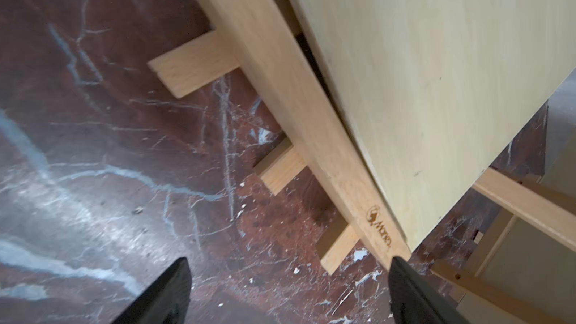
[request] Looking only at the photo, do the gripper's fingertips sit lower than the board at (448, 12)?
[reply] Yes.
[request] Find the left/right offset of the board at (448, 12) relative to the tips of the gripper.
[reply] 89 mm right.
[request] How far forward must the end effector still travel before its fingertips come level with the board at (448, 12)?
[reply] 86 mm.
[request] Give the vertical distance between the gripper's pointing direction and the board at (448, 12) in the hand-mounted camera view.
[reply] 82 mm up.
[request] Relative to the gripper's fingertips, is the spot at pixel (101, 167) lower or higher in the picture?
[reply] Higher.
